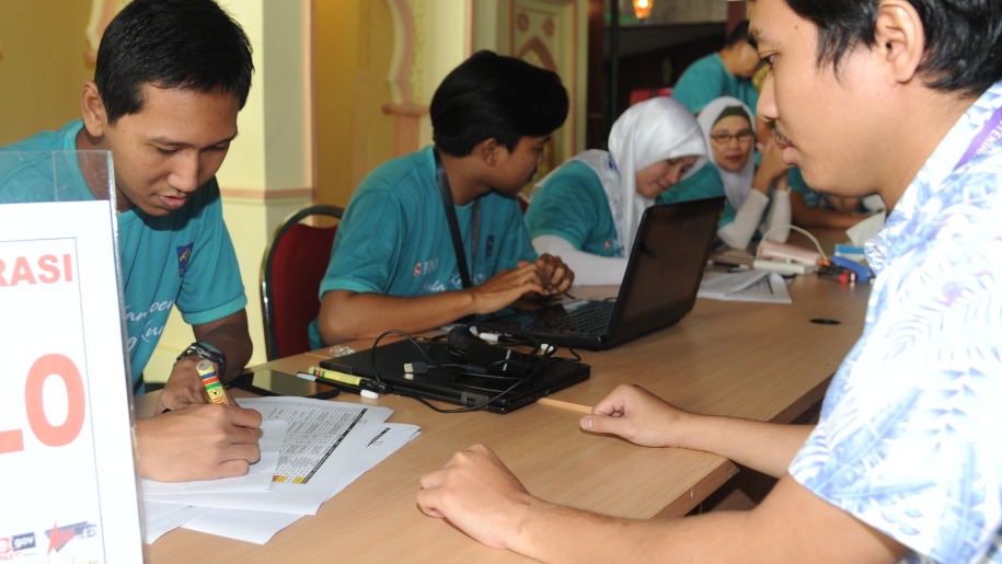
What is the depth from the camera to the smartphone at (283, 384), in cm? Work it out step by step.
Opposite edges: (228, 386), (338, 390)
True size across the line of sight ≈ 19.8 cm
Size in pixels = √((338 - 228)² + (390 - 386)²) = 110 px
Focal length ≈ 930 px
Depth = focal length × true size / size in pixels = 930 × 19.8 / 110 = 167.4 cm
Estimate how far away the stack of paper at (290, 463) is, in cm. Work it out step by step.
Opposite edges: (147, 541), (418, 428)
True size across the line of sight ≈ 39.0 cm
Size in pixels = √((418 - 147)² + (541 - 428)²) = 294 px
Depth = focal length × true size / size in pixels = 930 × 39.0 / 294 = 123.4 cm
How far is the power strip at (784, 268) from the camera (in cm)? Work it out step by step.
Opposite edges: (752, 263), (814, 272)
True size across the line of sight ≈ 21.9 cm
Size in pixels = √((814 - 752)² + (272 - 263)²) = 63 px
Depth = focal length × true size / size in pixels = 930 × 21.9 / 63 = 323.3 cm
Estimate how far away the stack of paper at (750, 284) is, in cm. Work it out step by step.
Opposite edges: (700, 283), (787, 287)
True size across the line of sight ≈ 26.7 cm
Size in pixels = √((787 - 700)² + (287 - 283)²) = 87 px
Depth = focal length × true size / size in pixels = 930 × 26.7 / 87 = 285.4 cm
